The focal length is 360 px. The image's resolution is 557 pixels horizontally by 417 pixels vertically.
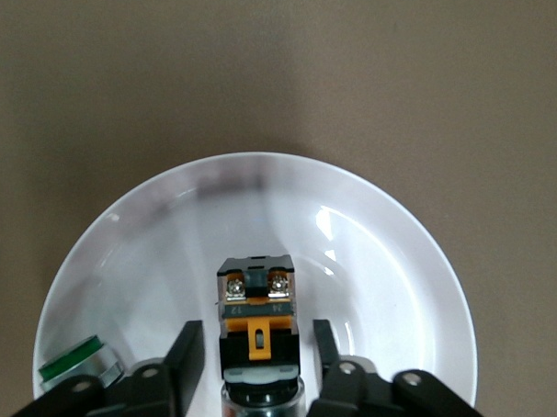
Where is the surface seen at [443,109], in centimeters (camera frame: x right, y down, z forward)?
(7.7, -4.6, 16.5)

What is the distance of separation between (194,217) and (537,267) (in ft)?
0.534

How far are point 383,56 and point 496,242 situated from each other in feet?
0.336

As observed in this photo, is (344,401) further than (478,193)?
No

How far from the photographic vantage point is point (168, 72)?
16.1 cm

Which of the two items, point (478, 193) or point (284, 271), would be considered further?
point (478, 193)

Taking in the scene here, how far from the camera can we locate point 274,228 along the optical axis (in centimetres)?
15.7

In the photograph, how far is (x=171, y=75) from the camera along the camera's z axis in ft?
0.527

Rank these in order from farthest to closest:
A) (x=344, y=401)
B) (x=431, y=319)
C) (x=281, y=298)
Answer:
1. (x=431, y=319)
2. (x=281, y=298)
3. (x=344, y=401)

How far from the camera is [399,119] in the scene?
0.538 feet

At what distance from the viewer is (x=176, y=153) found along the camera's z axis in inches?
6.33

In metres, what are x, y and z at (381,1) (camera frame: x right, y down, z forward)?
(0.048, -0.096, 0.162)

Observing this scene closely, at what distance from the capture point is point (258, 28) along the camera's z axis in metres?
0.161

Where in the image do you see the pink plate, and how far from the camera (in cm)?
(399, 262), 15.7 cm

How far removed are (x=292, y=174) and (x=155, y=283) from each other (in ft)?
0.250

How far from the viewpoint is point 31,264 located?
0.161 m

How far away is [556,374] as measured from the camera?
17.0cm

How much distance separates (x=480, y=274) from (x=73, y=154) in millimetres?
197

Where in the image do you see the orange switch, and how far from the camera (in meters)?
(256,321), 0.129 meters
